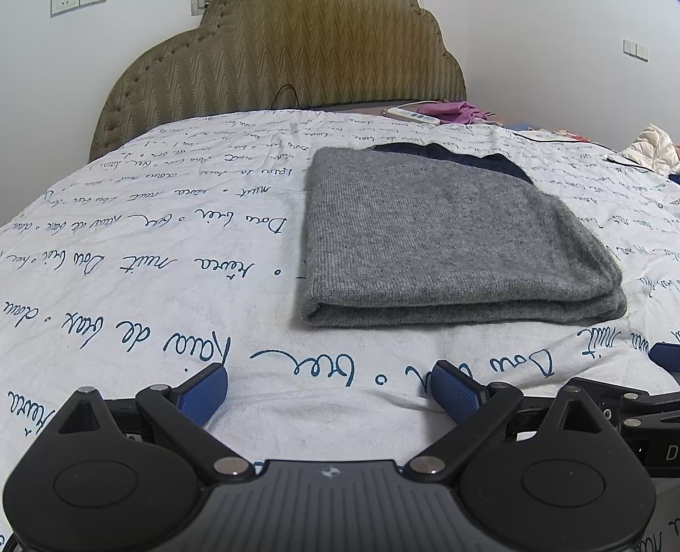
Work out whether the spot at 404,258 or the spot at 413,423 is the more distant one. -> The spot at 404,258
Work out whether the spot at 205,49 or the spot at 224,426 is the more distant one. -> The spot at 205,49
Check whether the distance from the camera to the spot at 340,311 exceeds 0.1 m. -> Yes
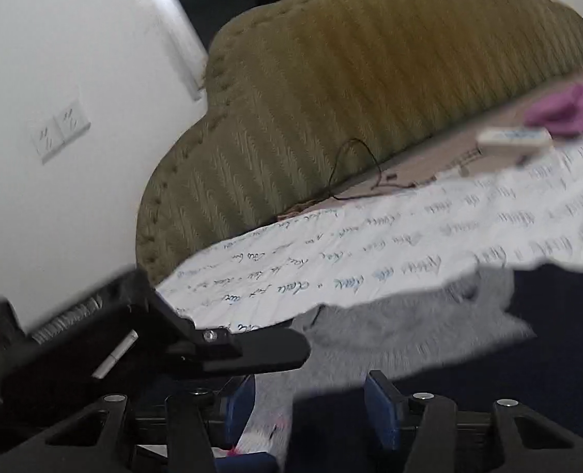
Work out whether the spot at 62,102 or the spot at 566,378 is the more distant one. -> The spot at 62,102
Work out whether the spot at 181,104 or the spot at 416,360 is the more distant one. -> The spot at 181,104
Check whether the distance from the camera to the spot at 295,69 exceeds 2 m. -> No
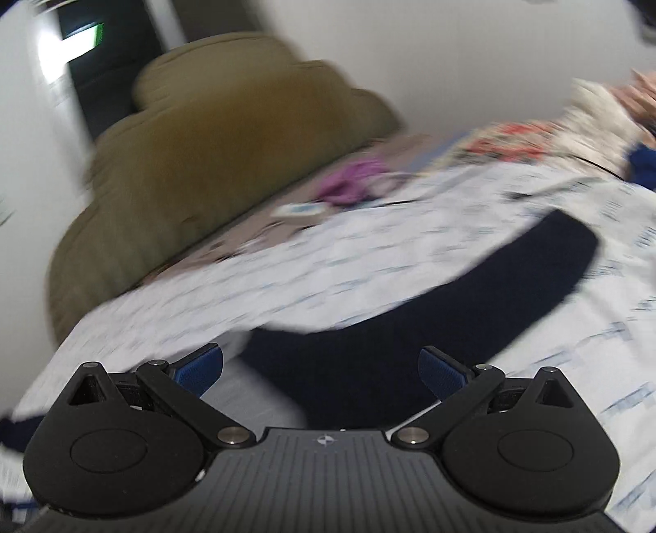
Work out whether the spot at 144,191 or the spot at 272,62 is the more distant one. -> The spot at 272,62
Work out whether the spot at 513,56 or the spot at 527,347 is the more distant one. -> The spot at 513,56
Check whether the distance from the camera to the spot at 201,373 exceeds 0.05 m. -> Yes
